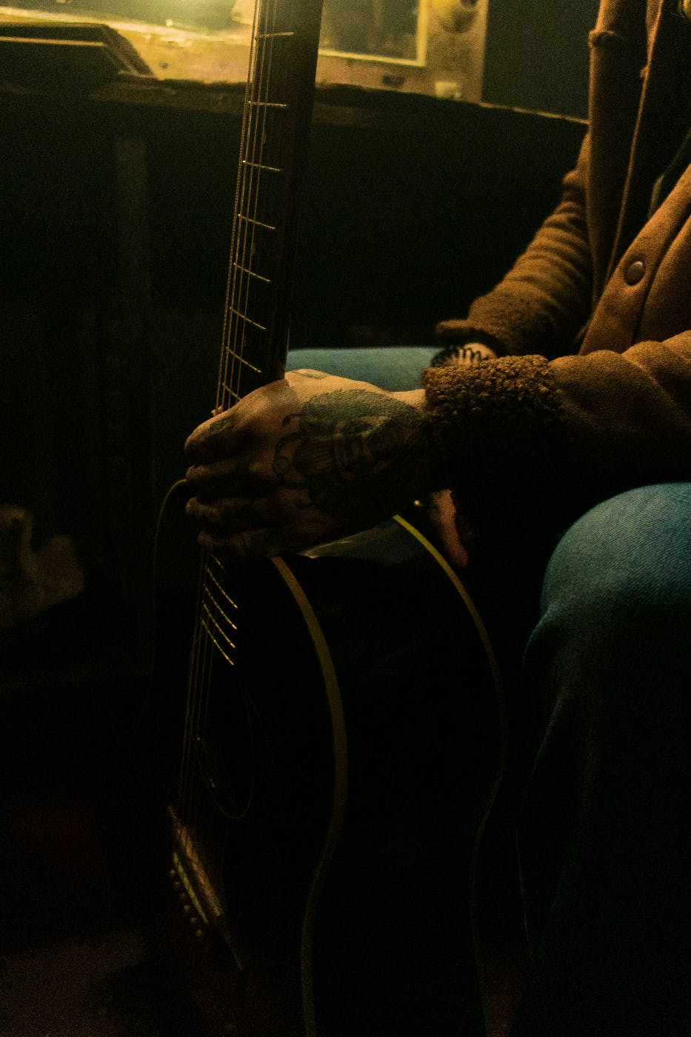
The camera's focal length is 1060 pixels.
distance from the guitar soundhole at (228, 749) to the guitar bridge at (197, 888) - 12 cm
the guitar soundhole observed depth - 72 cm
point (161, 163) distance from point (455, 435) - 57 cm
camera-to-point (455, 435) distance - 60 cm
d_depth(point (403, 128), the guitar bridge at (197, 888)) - 20 cm
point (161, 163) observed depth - 103 cm
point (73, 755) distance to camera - 98 cm
